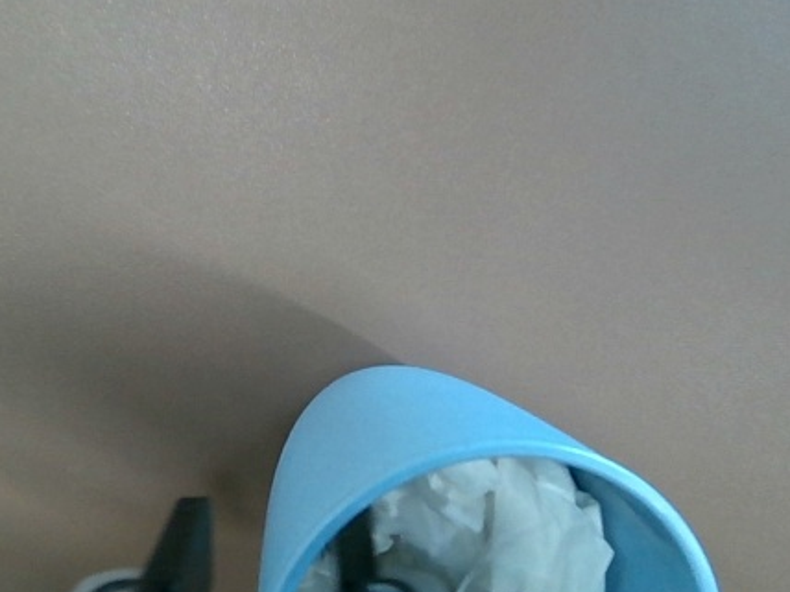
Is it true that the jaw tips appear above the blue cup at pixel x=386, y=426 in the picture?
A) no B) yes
A
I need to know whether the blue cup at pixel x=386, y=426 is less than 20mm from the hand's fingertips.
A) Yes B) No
B
